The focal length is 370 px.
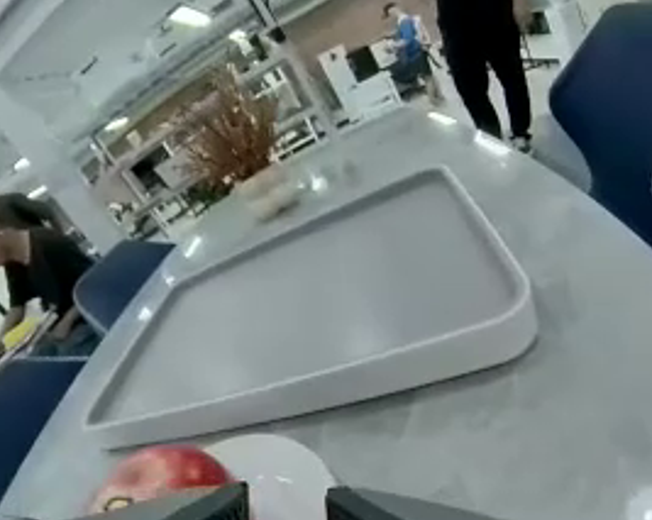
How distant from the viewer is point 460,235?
279 mm

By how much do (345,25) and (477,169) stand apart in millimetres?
5561

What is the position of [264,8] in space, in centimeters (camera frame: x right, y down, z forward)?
(-34.1, -155.8, 206.3)

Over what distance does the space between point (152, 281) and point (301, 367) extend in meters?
0.545

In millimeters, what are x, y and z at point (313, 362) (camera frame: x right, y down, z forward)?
(-8, 68, 237)

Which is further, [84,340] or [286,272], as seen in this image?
[84,340]

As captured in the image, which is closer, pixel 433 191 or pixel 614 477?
pixel 614 477

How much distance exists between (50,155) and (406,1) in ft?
15.685

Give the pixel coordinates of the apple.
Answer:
(157,477)

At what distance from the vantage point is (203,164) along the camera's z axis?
1.862 ft

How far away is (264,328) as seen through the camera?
0.991ft

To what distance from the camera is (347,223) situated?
394 millimetres

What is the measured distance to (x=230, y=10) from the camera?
2123 millimetres

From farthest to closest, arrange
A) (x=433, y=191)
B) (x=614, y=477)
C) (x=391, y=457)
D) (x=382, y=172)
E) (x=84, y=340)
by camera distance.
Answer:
(x=84, y=340)
(x=382, y=172)
(x=433, y=191)
(x=391, y=457)
(x=614, y=477)

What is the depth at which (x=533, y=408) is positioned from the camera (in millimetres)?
139

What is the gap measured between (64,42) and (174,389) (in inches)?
144.10

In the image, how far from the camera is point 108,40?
9.886 ft

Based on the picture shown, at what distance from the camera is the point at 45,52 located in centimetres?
242.3
